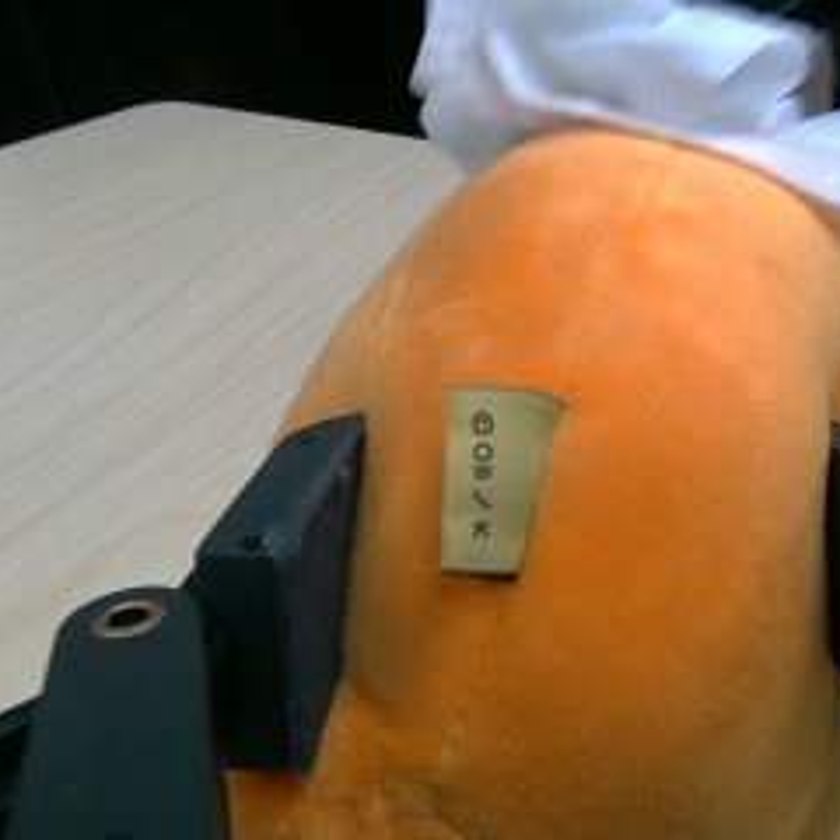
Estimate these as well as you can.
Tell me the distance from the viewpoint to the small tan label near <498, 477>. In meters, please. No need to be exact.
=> 0.08 m, roughly.
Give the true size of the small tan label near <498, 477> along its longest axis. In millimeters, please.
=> I'd guess 18 mm.
